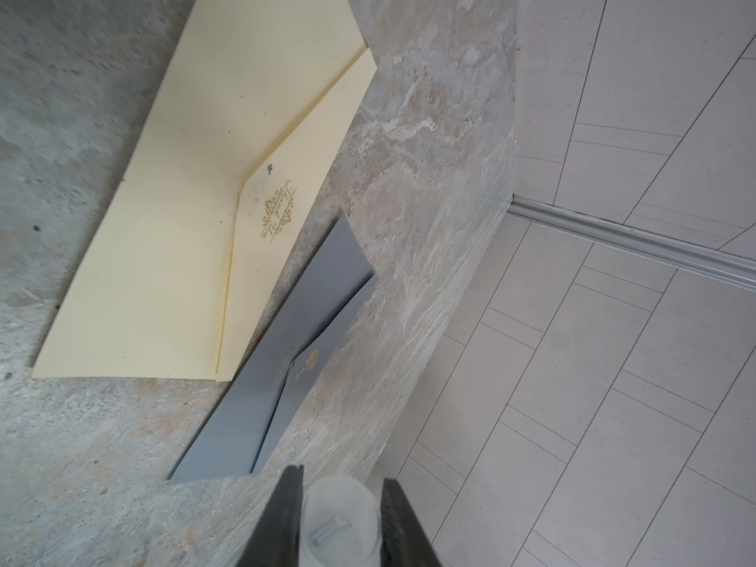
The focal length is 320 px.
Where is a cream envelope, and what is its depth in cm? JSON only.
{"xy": [272, 65], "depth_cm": 15.5}
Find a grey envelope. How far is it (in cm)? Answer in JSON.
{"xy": [222, 453], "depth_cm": 25.3}
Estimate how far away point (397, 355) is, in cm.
51.7
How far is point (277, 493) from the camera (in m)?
0.081
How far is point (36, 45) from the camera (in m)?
0.098
